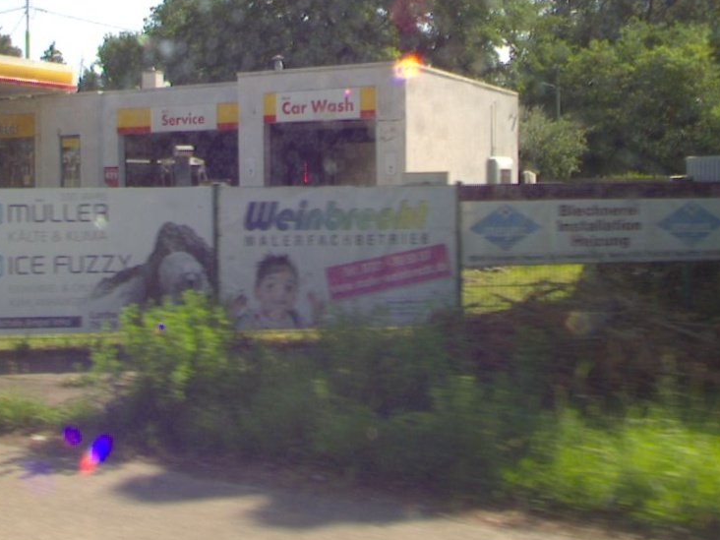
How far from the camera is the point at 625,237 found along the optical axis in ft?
34.1

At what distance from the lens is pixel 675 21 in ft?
263

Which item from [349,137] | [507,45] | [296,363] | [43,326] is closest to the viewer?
[296,363]

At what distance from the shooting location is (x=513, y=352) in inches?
249

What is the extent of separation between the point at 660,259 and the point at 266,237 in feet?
13.6

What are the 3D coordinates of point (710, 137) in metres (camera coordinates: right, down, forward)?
(22.02, -8.22, 63.96)

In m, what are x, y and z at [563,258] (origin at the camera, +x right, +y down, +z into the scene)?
(2.05, -0.13, 10.24)

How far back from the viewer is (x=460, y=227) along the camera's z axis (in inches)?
392

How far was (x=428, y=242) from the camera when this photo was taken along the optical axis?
9.93 meters

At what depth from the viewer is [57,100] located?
108ft

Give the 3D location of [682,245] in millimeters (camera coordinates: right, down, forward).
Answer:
(3313, -263, 10539)

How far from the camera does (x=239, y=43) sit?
59.3 m

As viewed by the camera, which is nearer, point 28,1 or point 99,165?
point 99,165

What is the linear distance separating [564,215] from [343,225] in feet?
7.51

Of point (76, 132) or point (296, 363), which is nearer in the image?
point (296, 363)

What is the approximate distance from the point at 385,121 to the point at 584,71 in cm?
3910

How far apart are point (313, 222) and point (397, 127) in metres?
16.6

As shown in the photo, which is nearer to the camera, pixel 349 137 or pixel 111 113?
pixel 349 137

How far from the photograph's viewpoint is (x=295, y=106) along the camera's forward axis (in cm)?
2701

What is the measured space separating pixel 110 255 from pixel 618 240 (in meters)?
5.20

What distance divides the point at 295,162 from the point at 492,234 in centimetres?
1917

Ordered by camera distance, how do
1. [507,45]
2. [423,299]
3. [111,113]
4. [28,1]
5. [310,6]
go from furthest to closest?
[507,45] > [310,6] > [28,1] > [111,113] > [423,299]

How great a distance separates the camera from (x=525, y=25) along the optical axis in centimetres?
5831
